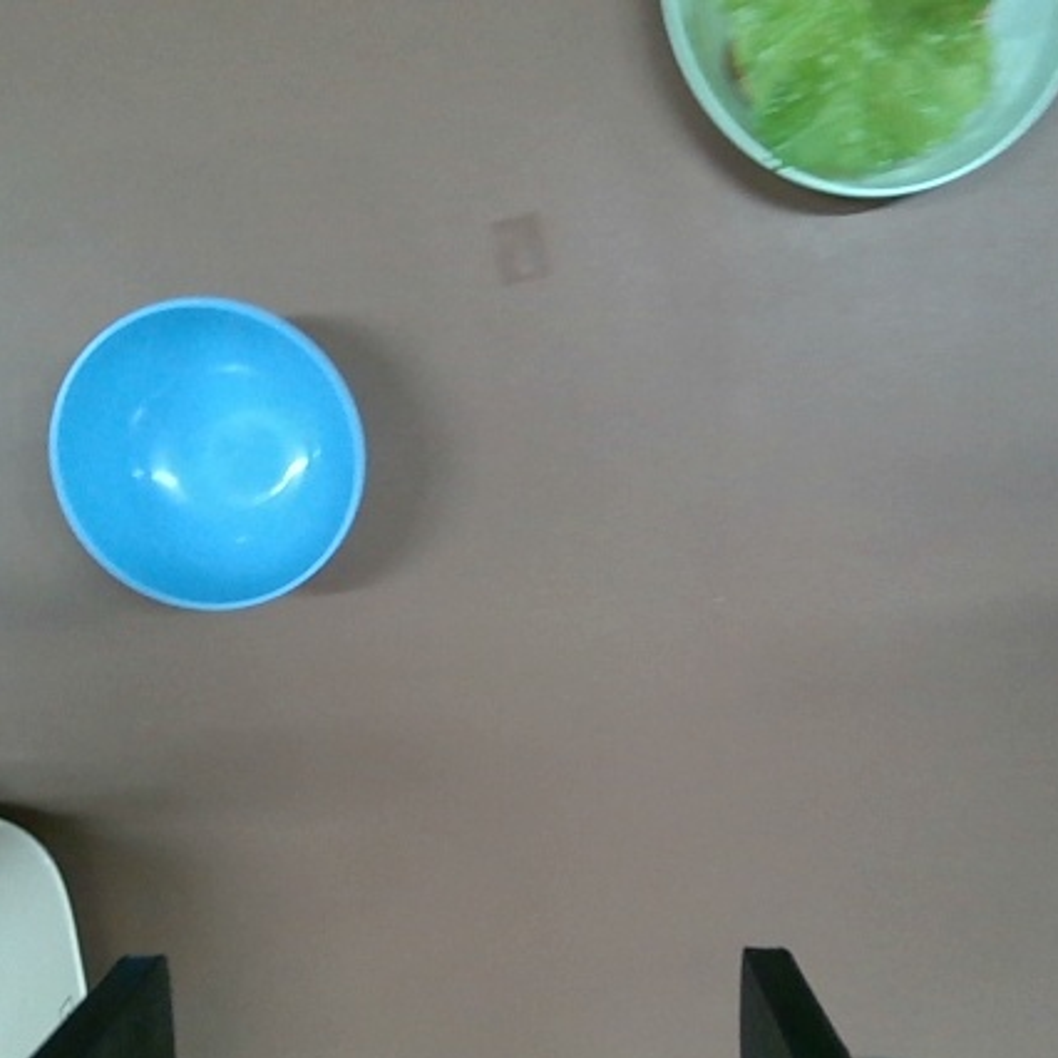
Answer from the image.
Query: I need the width of the blue bowl at (207, 435).
A: 9.6 cm
B: 19.1 cm
C: 13.6 cm
Result: C
